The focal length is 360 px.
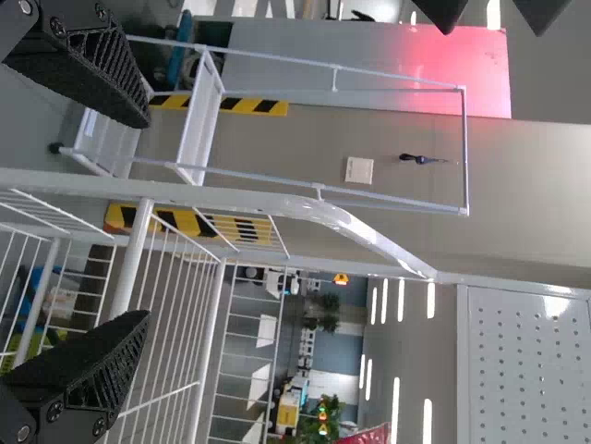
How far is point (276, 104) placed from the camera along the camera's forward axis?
180.8cm

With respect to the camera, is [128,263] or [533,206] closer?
[128,263]

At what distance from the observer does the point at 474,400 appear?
0.467m

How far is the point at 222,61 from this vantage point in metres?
1.946

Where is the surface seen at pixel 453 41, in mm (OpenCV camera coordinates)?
(830, -925, 1877)

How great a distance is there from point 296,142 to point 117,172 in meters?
0.831

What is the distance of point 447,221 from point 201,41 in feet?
5.382

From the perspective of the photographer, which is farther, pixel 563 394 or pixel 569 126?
pixel 569 126

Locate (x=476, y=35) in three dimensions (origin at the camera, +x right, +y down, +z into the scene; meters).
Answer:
(0.951, -0.955, 1.876)

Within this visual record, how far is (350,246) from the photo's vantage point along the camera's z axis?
1591 mm

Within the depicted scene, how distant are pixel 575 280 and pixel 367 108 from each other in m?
1.241

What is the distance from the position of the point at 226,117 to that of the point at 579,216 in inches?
64.92

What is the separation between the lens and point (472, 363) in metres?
0.480

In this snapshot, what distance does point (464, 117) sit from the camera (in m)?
1.494

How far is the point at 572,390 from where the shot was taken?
465 millimetres

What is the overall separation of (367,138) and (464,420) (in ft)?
4.634

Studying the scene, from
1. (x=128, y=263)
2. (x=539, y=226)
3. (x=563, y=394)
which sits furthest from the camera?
(x=539, y=226)

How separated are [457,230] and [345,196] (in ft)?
1.636

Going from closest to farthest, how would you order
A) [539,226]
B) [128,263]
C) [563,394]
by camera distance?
[128,263]
[563,394]
[539,226]

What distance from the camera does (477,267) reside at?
167.0 cm

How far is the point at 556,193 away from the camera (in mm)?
1558

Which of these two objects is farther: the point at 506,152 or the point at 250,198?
the point at 506,152

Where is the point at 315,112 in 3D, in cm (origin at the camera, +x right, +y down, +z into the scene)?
(10.1, -52.1, 178.5)
